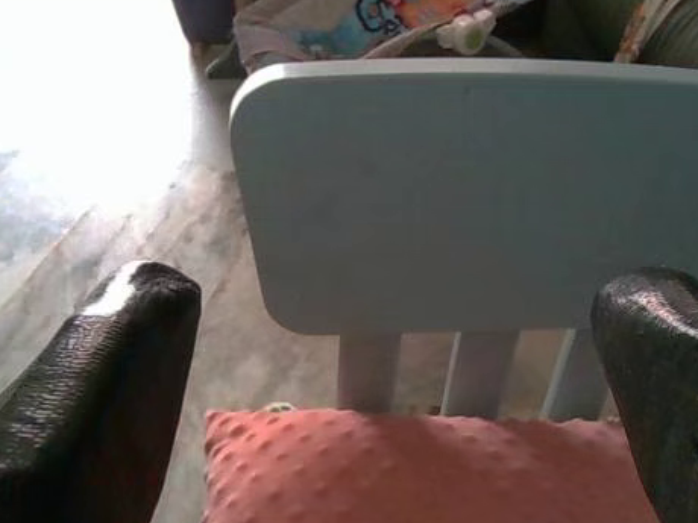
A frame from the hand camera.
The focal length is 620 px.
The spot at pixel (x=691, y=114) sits 0.368 m from the camera.
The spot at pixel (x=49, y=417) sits 0.063 m from the camera.
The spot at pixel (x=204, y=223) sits 1.184 m from the camera.
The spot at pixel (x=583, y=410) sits 0.505 m from the camera.
